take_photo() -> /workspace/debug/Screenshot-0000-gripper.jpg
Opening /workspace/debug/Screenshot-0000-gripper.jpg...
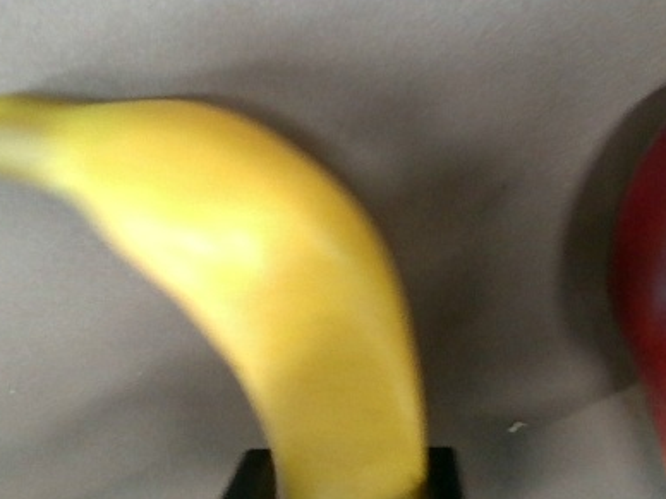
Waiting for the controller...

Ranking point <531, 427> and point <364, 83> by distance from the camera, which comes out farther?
Point <531, 427>.
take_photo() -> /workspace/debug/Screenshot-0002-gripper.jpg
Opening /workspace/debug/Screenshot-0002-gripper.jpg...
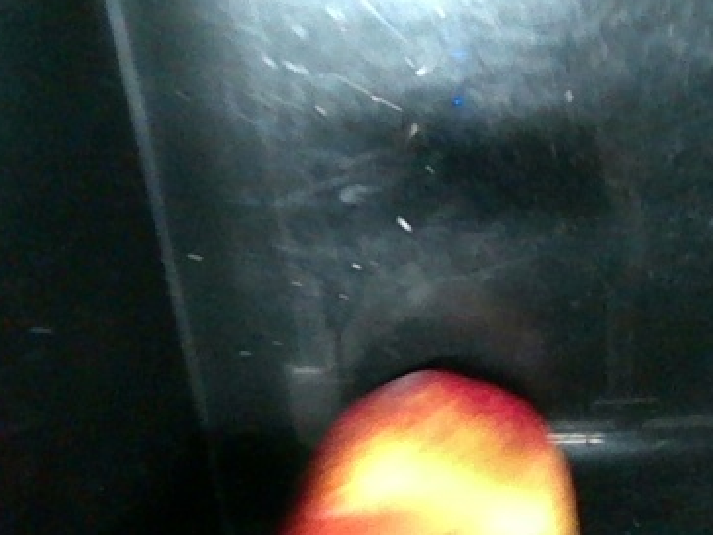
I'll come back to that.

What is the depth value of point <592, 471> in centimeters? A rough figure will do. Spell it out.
Twenty-one centimetres.
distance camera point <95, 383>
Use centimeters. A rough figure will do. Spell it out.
Eighteen centimetres.
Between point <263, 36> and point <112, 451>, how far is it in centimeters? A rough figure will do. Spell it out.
Eleven centimetres.
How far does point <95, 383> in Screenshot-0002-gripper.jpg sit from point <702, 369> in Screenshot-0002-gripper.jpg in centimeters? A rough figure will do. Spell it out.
Sixteen centimetres.
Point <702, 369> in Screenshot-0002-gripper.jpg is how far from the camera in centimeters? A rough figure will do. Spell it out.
Twenty centimetres.
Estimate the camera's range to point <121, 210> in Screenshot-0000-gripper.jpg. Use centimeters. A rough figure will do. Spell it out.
Twelve centimetres.
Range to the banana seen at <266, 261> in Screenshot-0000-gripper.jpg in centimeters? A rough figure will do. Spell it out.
Twelve centimetres.
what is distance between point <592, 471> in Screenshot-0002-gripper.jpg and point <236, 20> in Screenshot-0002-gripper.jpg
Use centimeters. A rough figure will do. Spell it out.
Fifteen centimetres.
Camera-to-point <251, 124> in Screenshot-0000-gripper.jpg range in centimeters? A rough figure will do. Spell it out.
Thirteen centimetres.
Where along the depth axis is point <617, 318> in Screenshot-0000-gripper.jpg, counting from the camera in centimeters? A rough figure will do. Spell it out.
Thirteen centimetres.
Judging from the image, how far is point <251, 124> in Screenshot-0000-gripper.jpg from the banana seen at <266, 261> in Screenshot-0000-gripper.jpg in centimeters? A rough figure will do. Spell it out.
Three centimetres.
